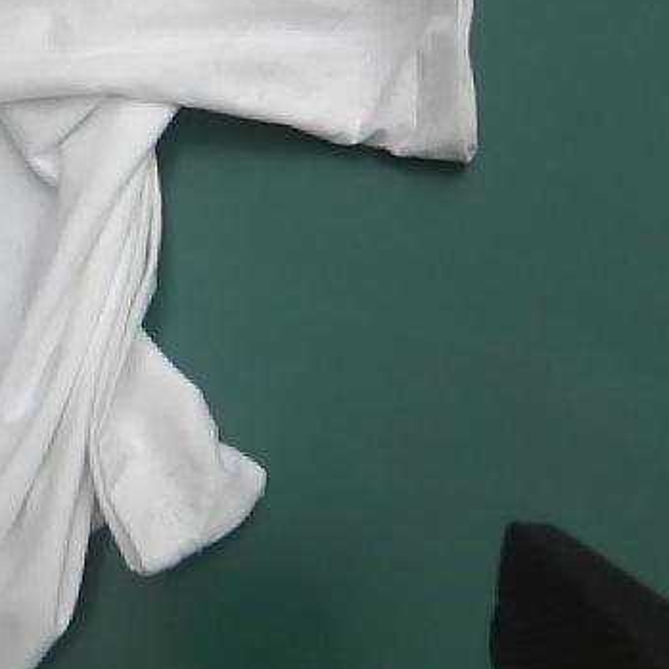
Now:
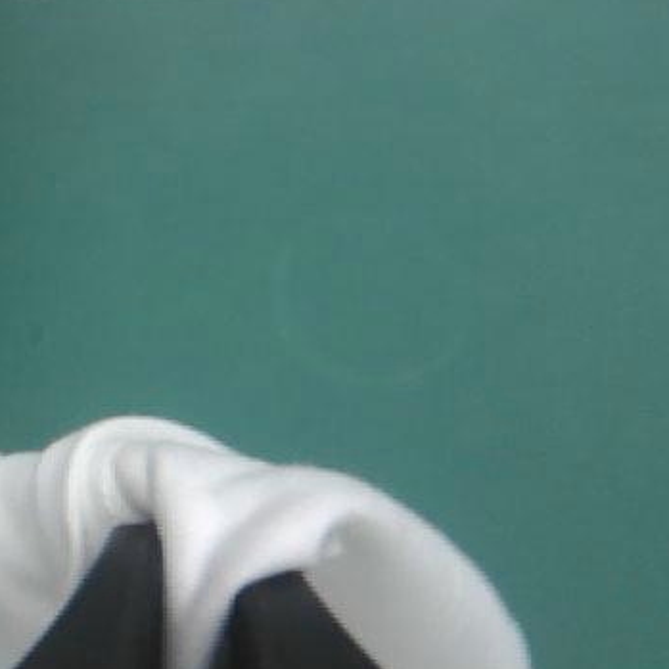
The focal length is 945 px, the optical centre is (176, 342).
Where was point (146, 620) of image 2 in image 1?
on the gripper
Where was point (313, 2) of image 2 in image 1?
out of view
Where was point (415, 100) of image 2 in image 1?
out of view
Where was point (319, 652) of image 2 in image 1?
on the gripper
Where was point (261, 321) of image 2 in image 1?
out of view
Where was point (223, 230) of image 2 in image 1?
out of view
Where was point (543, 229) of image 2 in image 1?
out of view
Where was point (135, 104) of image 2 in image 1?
out of view
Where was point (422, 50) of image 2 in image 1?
out of view
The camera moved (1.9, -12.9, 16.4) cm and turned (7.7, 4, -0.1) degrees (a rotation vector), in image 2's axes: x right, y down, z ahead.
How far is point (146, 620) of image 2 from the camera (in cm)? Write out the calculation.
In image 1: it moves with the camera, so can't triangulate
Estimated depth ≈ 9.5 cm
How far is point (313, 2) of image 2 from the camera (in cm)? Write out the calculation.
In image 1: out of view, so can't triangulate
Estimated depth ≈ 34.9 cm
